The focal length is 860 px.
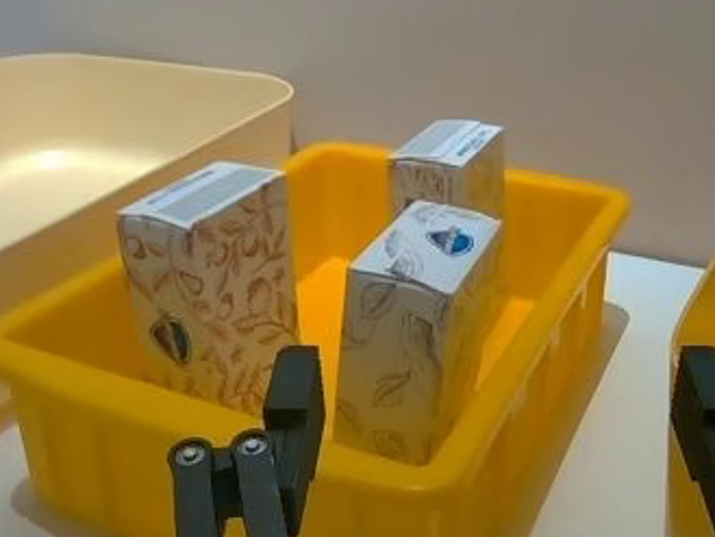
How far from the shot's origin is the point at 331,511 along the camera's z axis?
0.249 m

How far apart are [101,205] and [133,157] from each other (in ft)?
0.860

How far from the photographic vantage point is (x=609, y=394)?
1.271 ft

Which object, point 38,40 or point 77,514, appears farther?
point 38,40

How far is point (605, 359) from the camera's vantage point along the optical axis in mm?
412

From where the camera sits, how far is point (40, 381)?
283mm

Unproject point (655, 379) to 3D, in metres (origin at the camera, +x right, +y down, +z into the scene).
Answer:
(0.141, 0.053, 0.397)

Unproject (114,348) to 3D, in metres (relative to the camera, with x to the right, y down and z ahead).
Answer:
(-0.096, 0.031, 0.354)

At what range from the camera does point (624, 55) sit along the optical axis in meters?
0.465

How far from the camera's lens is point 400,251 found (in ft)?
0.915

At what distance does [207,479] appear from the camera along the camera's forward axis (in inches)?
5.97

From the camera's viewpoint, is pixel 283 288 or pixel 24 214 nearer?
pixel 283 288

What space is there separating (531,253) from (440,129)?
87mm

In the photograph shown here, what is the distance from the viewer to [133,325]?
0.362 metres

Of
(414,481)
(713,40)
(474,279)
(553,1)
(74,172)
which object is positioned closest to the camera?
(414,481)

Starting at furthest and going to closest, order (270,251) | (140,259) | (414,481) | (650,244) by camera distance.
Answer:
(650,244)
(270,251)
(140,259)
(414,481)

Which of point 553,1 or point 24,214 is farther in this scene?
point 24,214

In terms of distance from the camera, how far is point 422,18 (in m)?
0.513

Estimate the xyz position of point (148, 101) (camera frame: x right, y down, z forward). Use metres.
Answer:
(-0.149, -0.122, 0.627)

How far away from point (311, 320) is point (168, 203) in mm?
139

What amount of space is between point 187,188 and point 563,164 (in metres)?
0.260

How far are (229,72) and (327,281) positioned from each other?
0.192 m

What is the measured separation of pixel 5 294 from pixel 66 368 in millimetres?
87
